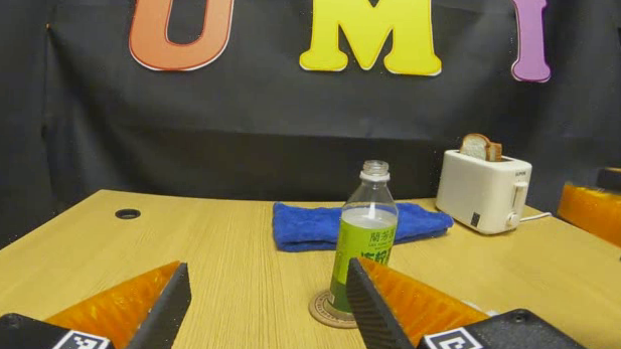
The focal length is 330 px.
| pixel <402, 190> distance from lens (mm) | 758 |
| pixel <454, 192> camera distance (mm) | 665 |
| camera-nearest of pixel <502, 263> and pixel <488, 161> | pixel <502, 263> |
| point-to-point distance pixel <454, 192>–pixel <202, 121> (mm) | 585 |
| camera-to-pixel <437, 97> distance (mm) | 697 |
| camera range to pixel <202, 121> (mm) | 668 |
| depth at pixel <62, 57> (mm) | 575 |
